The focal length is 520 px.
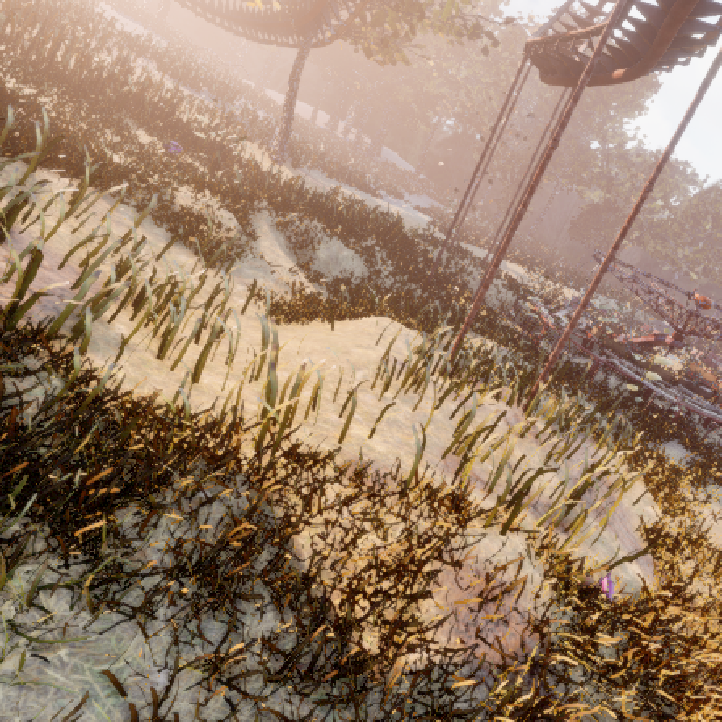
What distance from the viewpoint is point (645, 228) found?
239 ft

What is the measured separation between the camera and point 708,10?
9.57 m

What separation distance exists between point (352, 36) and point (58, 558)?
32655 millimetres

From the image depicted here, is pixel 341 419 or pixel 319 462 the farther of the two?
pixel 341 419

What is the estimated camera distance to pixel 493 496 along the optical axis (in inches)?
289

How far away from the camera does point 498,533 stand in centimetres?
605

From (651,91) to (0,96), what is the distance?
75.4 meters

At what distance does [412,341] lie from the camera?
12.4 m

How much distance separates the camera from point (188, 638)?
13.6 ft

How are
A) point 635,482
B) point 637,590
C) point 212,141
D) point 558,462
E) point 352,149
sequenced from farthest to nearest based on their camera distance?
1. point 352,149
2. point 212,141
3. point 635,482
4. point 558,462
5. point 637,590

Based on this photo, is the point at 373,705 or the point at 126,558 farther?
the point at 126,558

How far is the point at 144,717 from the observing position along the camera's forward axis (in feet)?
11.7

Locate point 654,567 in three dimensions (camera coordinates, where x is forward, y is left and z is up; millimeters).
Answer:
(8176, -4982, -3498)

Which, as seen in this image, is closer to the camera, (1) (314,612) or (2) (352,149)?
(1) (314,612)

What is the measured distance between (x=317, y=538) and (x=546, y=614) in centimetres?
260

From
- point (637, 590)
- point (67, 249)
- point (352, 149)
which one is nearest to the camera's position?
point (637, 590)

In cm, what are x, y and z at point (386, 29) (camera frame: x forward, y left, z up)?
(3323, -182, 2097)

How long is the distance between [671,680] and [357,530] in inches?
196

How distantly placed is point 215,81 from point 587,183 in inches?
1951

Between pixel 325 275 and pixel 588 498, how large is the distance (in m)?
11.1

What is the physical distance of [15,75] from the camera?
15.3 metres

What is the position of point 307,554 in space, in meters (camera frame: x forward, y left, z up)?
(5.10, 0.49, -1.90)

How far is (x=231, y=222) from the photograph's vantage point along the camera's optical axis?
47.0ft
